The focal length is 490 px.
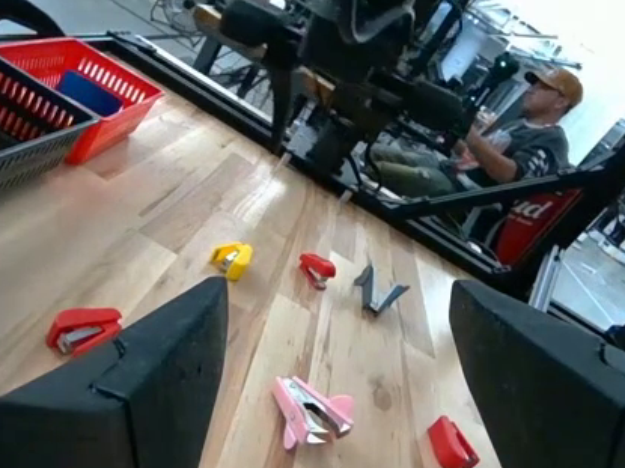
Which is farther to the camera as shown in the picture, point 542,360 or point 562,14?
point 562,14

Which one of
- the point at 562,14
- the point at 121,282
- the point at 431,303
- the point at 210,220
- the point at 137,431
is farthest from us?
the point at 562,14

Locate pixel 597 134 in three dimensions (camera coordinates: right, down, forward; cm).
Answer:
(219.1, -76.7, 378.4)

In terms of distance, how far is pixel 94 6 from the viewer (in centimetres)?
350.3

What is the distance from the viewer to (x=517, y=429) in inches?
3.20

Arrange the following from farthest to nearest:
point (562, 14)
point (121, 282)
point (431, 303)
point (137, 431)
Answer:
point (562, 14) → point (431, 303) → point (121, 282) → point (137, 431)

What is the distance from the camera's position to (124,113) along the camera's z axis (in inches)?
16.89

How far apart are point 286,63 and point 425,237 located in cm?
48.0

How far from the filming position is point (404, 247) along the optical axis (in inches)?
28.80

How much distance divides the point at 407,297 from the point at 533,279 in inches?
12.38

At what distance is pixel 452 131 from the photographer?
0.367 m

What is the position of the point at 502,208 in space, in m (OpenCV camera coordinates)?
(0.322, -0.044, 0.838)

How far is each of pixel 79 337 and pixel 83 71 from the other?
1.175 ft

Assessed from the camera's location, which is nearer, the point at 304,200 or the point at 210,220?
the point at 210,220

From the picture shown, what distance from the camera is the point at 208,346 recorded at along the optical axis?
0.089 meters

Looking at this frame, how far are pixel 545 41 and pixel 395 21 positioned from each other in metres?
4.030

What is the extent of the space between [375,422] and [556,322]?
31.3 cm

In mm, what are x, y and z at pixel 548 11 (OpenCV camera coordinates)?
(1789, -1688, 3686)

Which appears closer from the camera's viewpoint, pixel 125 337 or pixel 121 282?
pixel 125 337

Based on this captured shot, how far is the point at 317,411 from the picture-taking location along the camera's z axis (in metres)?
0.321

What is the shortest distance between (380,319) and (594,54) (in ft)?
13.185

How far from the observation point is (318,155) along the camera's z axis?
2.476 ft

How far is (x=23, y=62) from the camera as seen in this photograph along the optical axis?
0.430 meters
